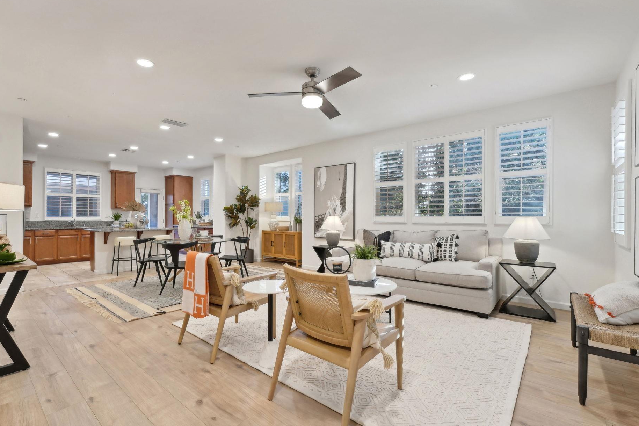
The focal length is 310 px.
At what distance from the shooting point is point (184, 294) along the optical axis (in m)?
2.64

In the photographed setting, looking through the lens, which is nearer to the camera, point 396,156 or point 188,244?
point 188,244

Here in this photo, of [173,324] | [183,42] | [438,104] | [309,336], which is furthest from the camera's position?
[438,104]

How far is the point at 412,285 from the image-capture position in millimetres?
4063

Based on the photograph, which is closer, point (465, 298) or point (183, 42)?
point (183, 42)

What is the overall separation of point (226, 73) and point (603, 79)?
13.8 ft

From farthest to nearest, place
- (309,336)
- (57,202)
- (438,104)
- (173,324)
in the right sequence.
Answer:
(57,202) > (438,104) > (173,324) > (309,336)

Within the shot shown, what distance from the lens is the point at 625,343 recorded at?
6.09ft

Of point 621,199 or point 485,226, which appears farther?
point 485,226

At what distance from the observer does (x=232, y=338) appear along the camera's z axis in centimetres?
286

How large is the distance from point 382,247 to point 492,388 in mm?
2873

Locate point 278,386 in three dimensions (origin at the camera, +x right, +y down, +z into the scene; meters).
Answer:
(-0.28, 1.20, 2.08)

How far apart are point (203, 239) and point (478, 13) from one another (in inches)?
173

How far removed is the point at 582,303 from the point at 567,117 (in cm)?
255

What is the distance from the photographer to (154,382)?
2096 mm

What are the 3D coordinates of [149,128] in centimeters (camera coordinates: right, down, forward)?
(-294, -146, 532)

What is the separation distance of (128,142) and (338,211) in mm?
4524

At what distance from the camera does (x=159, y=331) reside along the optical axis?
9.95ft

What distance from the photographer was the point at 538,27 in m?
2.59

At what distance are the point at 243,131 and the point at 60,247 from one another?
18.5 feet

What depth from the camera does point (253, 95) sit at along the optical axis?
3171 millimetres

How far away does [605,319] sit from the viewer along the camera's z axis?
2.04m

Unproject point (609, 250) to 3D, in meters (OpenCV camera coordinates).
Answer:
(3.37, 0.44, 3.63)
